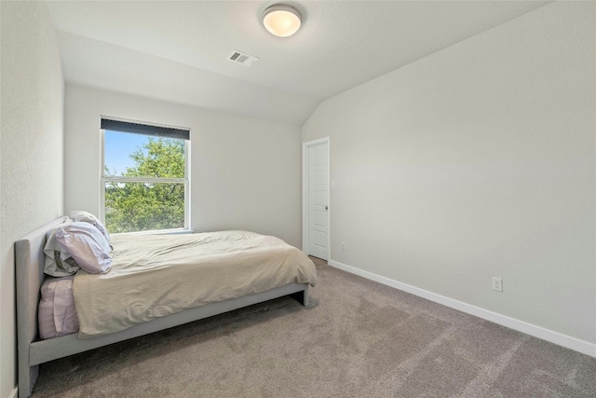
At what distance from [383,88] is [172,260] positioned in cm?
304

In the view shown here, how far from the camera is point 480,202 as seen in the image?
2.37m

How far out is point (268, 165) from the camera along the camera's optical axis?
432 cm

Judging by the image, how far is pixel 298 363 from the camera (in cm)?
171

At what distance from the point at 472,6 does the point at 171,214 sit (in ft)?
12.9

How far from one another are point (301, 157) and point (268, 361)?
347 cm

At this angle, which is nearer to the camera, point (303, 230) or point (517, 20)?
point (517, 20)

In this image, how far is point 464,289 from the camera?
249 cm

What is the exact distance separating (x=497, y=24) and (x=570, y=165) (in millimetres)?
1353

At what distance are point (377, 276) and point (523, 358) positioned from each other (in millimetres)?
1619

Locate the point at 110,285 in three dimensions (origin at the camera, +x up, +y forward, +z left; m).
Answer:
(-0.56, 1.64, 1.22)

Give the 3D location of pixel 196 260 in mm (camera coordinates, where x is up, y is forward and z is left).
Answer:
(-498, 2045, 825)

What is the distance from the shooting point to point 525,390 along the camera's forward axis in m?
1.49

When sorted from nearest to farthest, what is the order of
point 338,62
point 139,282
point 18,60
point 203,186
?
point 18,60 → point 139,282 → point 338,62 → point 203,186

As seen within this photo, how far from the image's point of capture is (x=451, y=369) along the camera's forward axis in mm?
1653

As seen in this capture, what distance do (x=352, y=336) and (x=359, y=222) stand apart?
5.84 feet

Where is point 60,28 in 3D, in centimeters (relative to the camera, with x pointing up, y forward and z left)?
(152, 226, 213)

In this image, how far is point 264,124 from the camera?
14.0 ft

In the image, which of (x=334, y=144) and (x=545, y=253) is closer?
(x=545, y=253)

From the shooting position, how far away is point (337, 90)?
12.2 feet

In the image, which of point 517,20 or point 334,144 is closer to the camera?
point 517,20

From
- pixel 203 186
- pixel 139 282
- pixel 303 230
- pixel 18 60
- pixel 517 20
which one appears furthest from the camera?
pixel 303 230

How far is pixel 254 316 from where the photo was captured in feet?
7.66
